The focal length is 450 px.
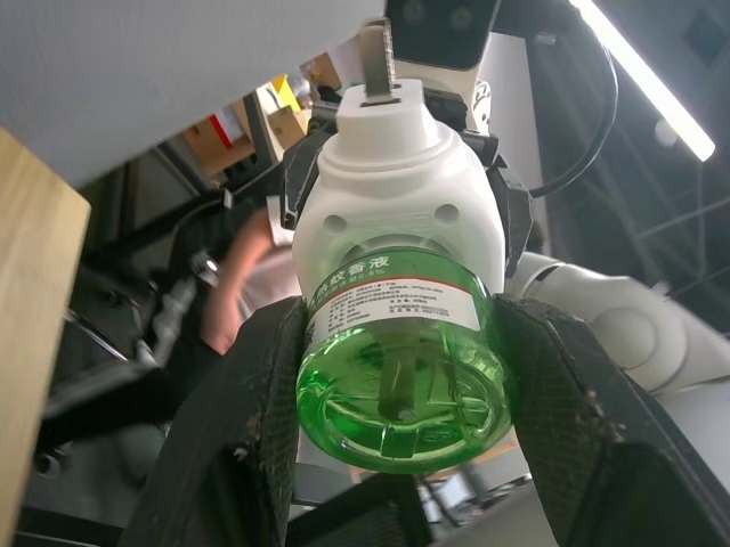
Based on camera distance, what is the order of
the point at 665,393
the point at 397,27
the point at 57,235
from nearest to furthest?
the point at 397,27 → the point at 665,393 → the point at 57,235

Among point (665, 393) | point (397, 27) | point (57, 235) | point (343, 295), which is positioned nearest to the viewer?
point (343, 295)

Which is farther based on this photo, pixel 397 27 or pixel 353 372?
pixel 397 27

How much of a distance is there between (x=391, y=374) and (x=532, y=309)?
0.03 metres

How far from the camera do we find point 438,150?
3.85 inches

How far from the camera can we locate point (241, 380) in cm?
6.8

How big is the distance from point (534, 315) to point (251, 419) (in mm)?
50

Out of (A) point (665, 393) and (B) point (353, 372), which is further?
(A) point (665, 393)

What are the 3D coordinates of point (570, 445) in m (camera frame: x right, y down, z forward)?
(0.030, 0.025, 0.065)

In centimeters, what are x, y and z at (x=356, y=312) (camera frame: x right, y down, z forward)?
(-0.1, 0.7, 7.7)

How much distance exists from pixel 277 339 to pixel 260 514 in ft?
0.09

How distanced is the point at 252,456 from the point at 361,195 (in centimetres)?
5.9

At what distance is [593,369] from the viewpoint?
0.07 metres

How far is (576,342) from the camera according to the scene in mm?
71

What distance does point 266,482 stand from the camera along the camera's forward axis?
0.204 feet

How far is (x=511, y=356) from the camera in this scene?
0.274 ft

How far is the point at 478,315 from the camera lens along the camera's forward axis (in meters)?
0.08

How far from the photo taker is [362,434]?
8.7 centimetres

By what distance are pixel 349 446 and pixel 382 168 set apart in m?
0.06

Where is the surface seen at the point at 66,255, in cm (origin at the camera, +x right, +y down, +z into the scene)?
(-27.1, -1.5, 41.3)

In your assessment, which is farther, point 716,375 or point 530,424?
point 716,375

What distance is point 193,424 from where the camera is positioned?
0.06 metres

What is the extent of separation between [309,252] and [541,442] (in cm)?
6.2
